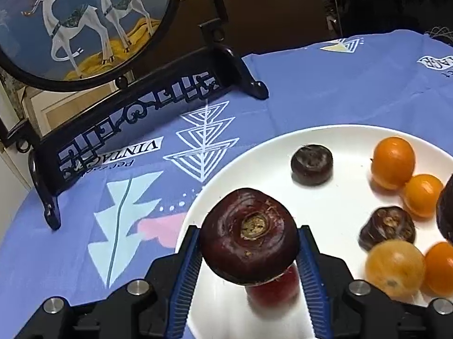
Suppose a robot must pull the dark brown fruit seen at (390, 221), not push it, so it lines up with the image centre. Which side of the dark brown fruit seen at (390, 221) should the gripper hold, left or right?
Answer:
left
Rotate this picture by 180°. Which side is the dark brown fruit seen at (390, 221) on relative to the dark chestnut seen at (247, 234), left or right?
Answer:
left
Would it be wrong to say the part of the blue cloth seen at (400, 80) is in the right half of the picture?
Answer:
no
